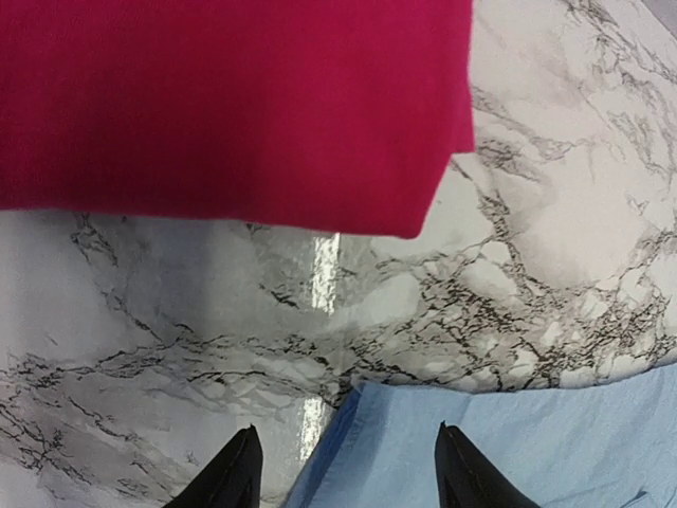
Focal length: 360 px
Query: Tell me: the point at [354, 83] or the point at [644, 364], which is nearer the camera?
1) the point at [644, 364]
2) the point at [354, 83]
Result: 2)
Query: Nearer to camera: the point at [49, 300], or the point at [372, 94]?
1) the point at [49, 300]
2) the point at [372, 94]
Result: 2)
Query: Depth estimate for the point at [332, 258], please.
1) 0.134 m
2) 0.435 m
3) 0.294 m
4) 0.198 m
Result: 1)
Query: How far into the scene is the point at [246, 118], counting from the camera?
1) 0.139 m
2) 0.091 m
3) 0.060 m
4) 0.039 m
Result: 3)
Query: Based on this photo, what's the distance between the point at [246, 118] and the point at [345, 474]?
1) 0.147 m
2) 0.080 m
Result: 1)
